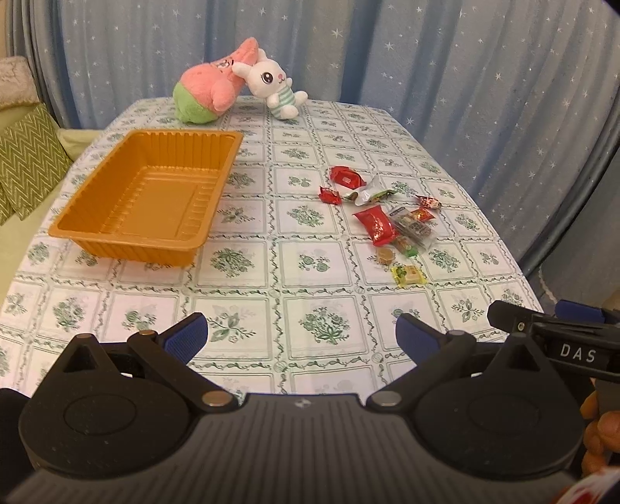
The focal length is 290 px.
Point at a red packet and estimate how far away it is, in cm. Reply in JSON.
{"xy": [375, 221], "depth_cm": 38.8}
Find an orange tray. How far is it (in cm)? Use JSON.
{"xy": [147, 205], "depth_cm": 38.8}
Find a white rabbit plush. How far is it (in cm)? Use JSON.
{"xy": [266, 79], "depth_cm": 56.0}
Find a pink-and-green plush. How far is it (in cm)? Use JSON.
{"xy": [207, 90], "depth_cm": 51.7}
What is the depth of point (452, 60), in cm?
70.5
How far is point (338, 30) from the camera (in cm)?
64.4
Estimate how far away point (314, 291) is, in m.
0.329
